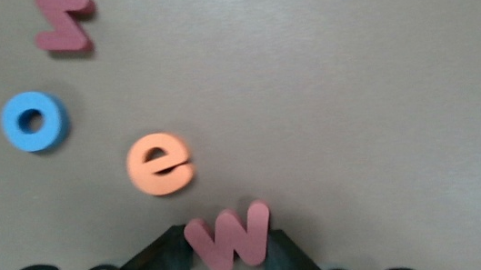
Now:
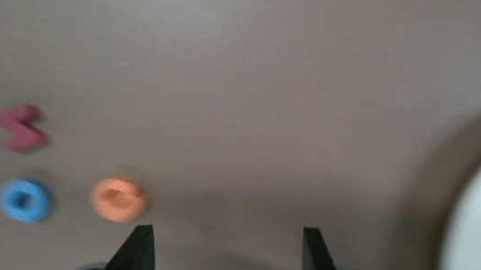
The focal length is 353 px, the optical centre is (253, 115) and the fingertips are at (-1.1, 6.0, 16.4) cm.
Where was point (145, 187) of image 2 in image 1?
[195, 155]
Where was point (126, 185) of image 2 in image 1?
[175, 142]
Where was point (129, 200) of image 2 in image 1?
[169, 165]
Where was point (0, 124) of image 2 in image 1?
[42, 9]
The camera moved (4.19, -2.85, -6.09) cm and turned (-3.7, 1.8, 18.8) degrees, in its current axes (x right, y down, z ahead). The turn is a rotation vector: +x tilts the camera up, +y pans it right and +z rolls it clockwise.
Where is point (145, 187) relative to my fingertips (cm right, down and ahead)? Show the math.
In image 1: (195, 155)
Lens distortion: small
Without the rotation = (195, 155) rotated by (3.7, -1.8, -18.8) degrees = (196, 151)
Shift in x = 196 - 145 = 51 px
Pixels from centre = 196 - 253 = -57 px
Depth = (focal length · move right - pixels from centre · move ahead) / shift = (353 · 4.19 - (-57) · (-6.09)) / 51 = (1479.07 - 347.13) / 51 = 1131.94 / 51 = 22.2 cm
Right of the camera = (x - centre x) · depth / focal length = (145 - 253) · 22.2 / 353 = -6.8 cm
Down from the camera = (y - centre y) · depth / focal length = (187 - 115) · 22.2 / 353 = 4.5 cm
From the fingertips = (right, down, depth) - fingertips = (-6.8, 4.5, 22.2) - (-1.1, 6.0, 16.4) = (-5.7, -1.5, 5.8) cm
Between the fingers? no
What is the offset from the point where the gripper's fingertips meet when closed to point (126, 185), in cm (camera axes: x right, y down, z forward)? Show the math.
In image 1: (175, 142)
Lens distortion: small
Without the rotation = (175, 142) rotated by (3.7, -1.8, -18.8) degrees = (173, 145)
Shift in x = 173 - 126 = 47 px
Pixels from centre = 173 - 253 = -80 px
Depth = (focal length · move right - pixels from centre · move ahead) / shift = (353 · 4.19 - (-80) · (-6.09)) / 47 = (1479.07 - 487.2) / 47 = 991.87 / 47 = 21.1 cm
Right of the camera = (x - centre x) · depth / focal length = (126 - 253) · 21.1 / 353 = -7.6 cm
Down from the camera = (y - centre y) · depth / focal length = (185 - 115) · 21.1 / 353 = 4.2 cm
From the fingertips = (right, down, depth) - fingertips = (-7.6, 4.2, 21.1) - (-1.1, 6.0, 16.4) = (-6.5, -1.8, 4.7) cm
Between the fingers? no
